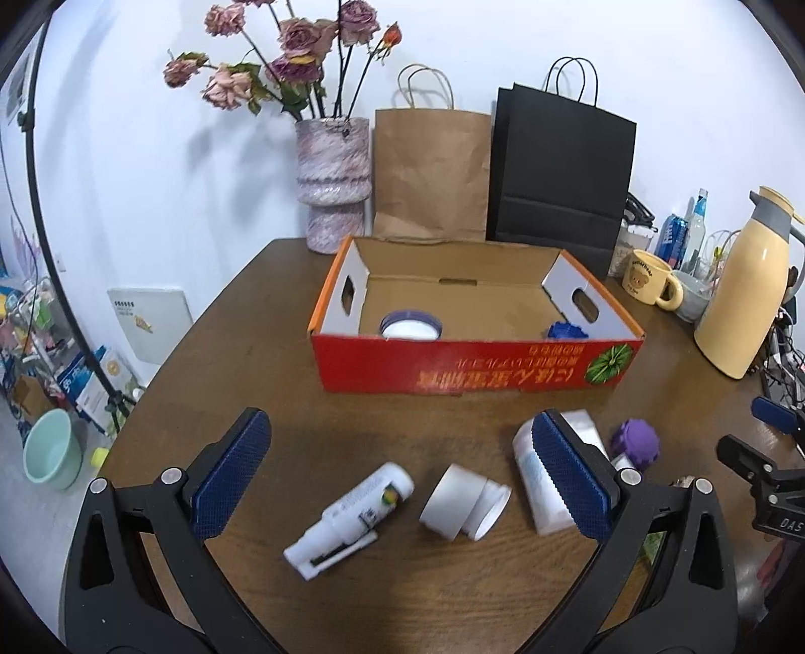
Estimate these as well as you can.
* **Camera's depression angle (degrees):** 36°
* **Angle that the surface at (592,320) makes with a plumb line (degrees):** 16°
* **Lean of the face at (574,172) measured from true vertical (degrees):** 3°
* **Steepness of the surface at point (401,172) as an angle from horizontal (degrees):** 83°
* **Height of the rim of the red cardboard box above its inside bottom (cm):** 7 centimeters
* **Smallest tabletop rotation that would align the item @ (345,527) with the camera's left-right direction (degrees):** 46°
